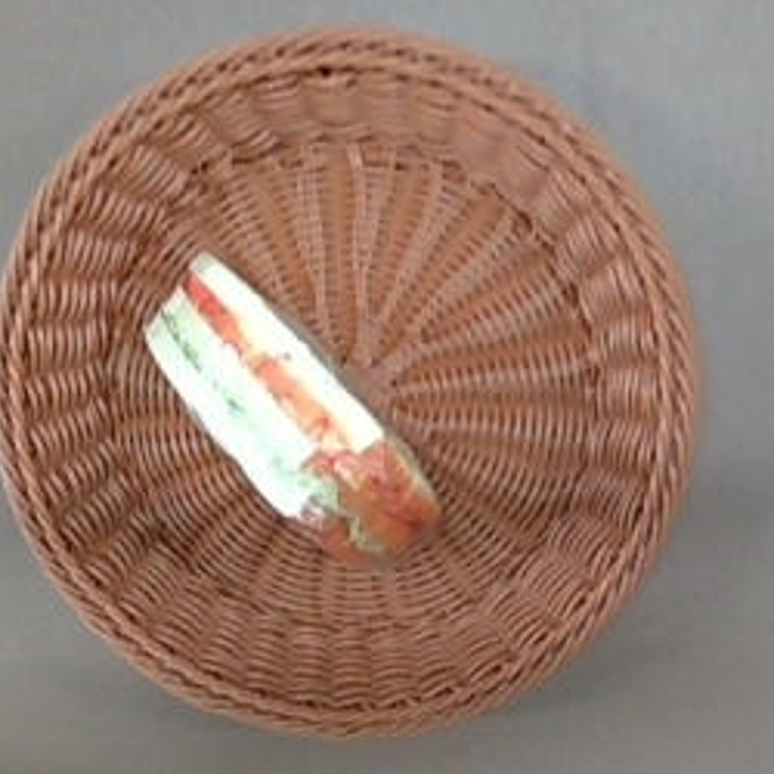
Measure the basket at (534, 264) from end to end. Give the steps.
Real span: about 28.9 cm
Edge pixels: (91, 131), (592, 632)
Apparent span = sqrt((592 - 91)^2 + (632 - 131)^2) = 709 px
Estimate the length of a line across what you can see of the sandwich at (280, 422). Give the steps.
Real span: about 5.0 cm
Edge pixels: (238, 462), (335, 371)
Apparent span = sqrt((335 - 238)^2 + (462 - 371)^2) = 133 px
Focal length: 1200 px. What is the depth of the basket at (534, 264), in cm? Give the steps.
Depth = focal length * real span / apparent span = 1200 * 28.9 / 709 = 48.9 cm
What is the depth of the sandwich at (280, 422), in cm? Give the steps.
Depth = focal length * real span / apparent span = 1200 * 5.0 / 133 = 45.1 cm
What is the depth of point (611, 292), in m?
0.51
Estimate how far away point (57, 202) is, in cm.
47.8
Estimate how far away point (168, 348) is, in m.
0.50
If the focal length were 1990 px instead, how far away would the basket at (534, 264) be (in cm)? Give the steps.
Depth = focal length * real span / apparent span = 1990 * 28.9 / 709 = 81.1 cm
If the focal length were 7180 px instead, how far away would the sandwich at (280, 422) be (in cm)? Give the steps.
Depth = focal length * real span / apparent span = 7180 * 5.0 / 133 = 269.9 cm
